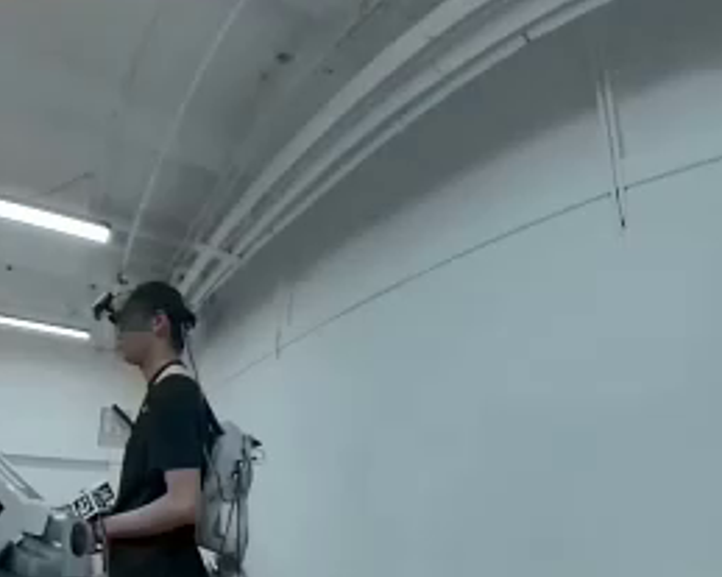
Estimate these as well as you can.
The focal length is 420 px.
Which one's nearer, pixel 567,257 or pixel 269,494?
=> pixel 567,257
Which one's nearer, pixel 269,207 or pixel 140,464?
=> pixel 140,464
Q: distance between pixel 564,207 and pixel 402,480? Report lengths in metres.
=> 1.27 metres
